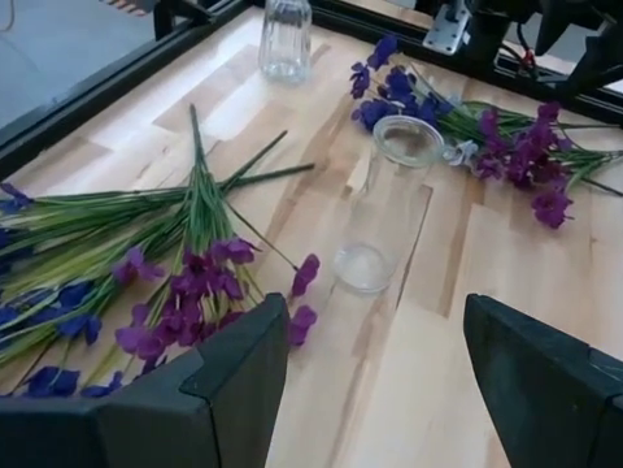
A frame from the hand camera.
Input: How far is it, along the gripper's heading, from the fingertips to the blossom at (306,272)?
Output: Approximately 8.3 inches
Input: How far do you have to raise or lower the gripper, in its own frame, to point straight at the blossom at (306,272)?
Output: 3.3 inches down
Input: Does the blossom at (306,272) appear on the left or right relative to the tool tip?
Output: Left
